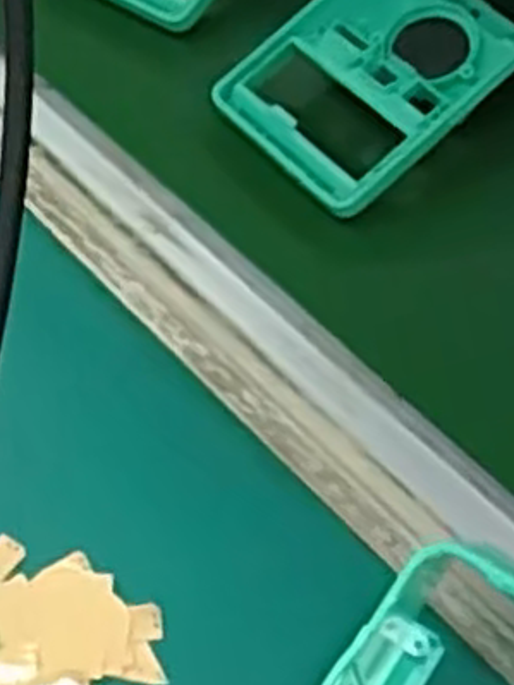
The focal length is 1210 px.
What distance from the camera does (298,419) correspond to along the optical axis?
1.251 feet

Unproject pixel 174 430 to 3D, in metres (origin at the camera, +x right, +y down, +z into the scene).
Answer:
(-0.026, 0.028, 0.389)

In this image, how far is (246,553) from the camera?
1.217 feet

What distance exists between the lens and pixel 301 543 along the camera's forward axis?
0.368 meters

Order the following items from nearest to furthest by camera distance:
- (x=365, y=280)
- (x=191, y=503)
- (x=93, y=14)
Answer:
1. (x=191, y=503)
2. (x=365, y=280)
3. (x=93, y=14)

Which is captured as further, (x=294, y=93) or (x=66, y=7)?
(x=66, y=7)

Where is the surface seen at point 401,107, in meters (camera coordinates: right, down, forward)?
(0.053, -0.086, 0.436)

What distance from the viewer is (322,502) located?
0.367 m

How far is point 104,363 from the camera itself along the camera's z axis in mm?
401

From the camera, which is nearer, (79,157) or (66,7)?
(79,157)

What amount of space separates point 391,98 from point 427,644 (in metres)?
0.206

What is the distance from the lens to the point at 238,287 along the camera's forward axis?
1.363 ft

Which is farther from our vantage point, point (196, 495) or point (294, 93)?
point (294, 93)

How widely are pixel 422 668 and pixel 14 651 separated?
0.364 feet

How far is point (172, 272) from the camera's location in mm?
416

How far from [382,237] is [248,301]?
5.9 cm

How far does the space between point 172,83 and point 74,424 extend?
160mm

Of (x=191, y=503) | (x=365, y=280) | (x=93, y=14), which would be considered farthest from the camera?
(x=93, y=14)

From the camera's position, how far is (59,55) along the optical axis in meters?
0.513

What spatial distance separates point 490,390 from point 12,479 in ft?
0.559

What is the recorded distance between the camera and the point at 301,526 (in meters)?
0.370

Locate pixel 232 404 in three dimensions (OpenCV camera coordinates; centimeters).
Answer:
(-0.8, 2.0, 38.6)

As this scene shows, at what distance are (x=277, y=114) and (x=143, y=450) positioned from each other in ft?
0.452
